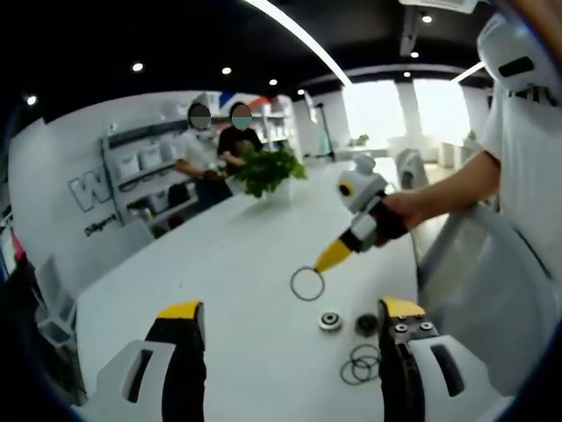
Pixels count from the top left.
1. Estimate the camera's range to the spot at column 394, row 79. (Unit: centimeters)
334.9 centimeters or so.
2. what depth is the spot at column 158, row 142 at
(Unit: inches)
It's about 80.6 inches away.
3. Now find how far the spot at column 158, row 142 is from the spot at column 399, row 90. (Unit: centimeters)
They're about 546.8 centimeters apart.
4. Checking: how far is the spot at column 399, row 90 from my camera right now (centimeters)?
Approximately 344.1 centimeters.
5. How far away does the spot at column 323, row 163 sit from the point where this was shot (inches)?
The spot at column 323, row 163 sits about 79.9 inches away.
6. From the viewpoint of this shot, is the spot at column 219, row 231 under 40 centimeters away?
no
